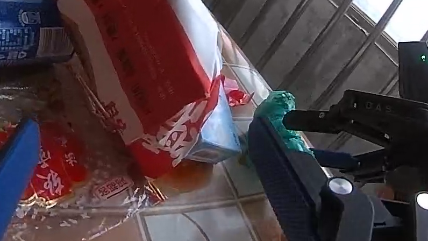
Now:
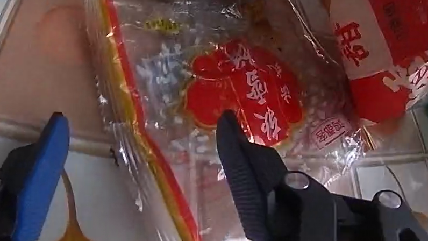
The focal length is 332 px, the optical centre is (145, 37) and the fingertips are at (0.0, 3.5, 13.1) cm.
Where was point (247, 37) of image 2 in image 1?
[40, 115]
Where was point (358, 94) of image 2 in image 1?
[132, 157]
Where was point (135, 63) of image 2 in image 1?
out of view
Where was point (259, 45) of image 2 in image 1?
[51, 121]
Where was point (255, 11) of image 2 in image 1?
[51, 92]
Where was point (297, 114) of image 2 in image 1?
[81, 175]
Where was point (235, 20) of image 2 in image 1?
[32, 101]
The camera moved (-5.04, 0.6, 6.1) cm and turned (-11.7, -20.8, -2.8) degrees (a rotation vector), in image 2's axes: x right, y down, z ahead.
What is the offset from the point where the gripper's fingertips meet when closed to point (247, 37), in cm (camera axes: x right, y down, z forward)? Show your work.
Match in image 1: (40, 115)
Lens distortion: too large to triangulate
Depth by eye ≈ 18.7 cm
Right of the camera ≈ 5.9 cm
Down from the camera ≈ 0.0 cm
From the fingertips = (right, down, depth) − fingertips = (5.9, 0.0, 18.7) − (0.0, 3.5, 13.1) = (5.9, -3.5, 5.6) cm
Would closing now pinch that exact spot? no
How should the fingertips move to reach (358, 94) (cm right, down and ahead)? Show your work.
Match in image 1: (132, 157)
Lens distortion: too large to triangulate
Depth by eye ≈ 15.5 cm
Right of the camera ≈ 11.9 cm
Down from the camera ≈ 3.2 cm
From the fingertips = (right, down, depth) − fingertips = (11.9, 3.2, 15.5) − (0.0, 3.5, 13.1) = (11.9, -0.3, 2.4) cm
Would closing now pinch that exact spot? no
